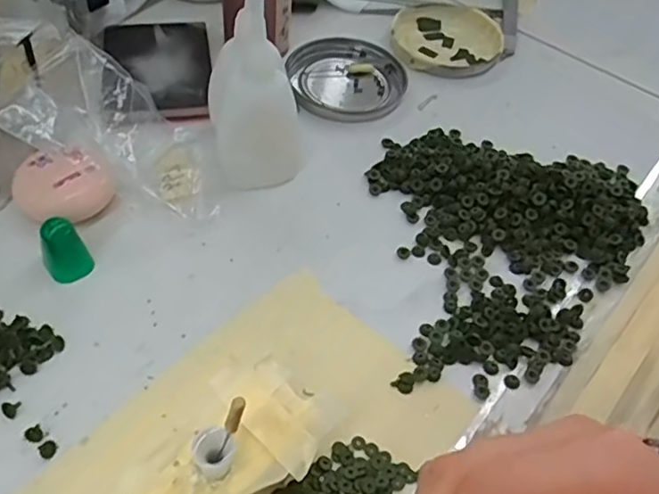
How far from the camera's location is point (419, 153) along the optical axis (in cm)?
37.5

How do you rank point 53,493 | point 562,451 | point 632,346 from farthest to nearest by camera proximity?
point 632,346
point 53,493
point 562,451

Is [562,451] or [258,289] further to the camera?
[258,289]

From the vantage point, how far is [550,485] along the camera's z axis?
0.165 meters

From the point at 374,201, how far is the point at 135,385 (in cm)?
16.1

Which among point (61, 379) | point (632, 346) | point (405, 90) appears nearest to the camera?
point (61, 379)

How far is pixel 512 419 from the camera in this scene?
0.910ft

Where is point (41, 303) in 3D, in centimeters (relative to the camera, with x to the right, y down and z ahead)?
(-13.5, 2.6, 29.0)

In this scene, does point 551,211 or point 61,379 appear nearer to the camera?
point 61,379

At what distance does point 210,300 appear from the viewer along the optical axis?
302 mm

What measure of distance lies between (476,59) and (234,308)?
268 millimetres

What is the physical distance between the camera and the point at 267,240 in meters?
0.327

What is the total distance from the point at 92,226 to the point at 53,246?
0.097ft

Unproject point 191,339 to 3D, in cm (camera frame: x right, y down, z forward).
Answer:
(-6.4, 4.3, 28.7)

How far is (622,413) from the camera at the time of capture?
0.280 meters

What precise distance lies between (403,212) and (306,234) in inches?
2.22

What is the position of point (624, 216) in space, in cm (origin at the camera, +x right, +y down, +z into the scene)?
(16.4, -1.7, 34.7)

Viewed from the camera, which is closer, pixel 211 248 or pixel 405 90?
pixel 211 248

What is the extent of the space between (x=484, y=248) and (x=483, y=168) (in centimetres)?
4.8

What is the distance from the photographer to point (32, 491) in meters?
0.239

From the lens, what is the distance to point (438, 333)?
298mm

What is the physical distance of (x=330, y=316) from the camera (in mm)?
301

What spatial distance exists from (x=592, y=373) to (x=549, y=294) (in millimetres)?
45
